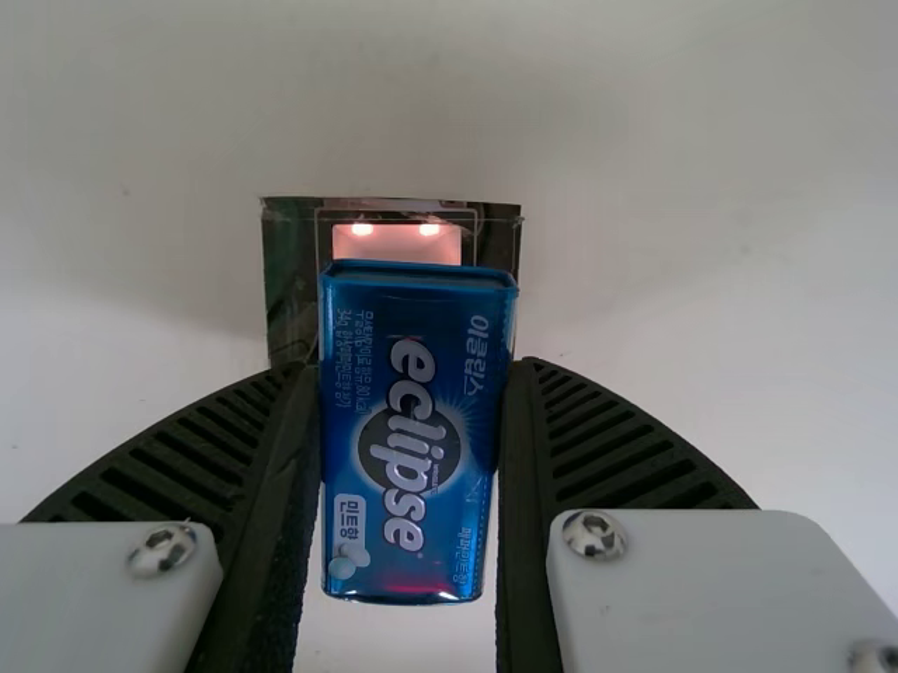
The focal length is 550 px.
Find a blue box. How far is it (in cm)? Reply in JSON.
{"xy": [416, 335], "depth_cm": 11.0}
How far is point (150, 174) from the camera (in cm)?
13.6
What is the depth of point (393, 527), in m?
0.120
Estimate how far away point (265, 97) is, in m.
0.134
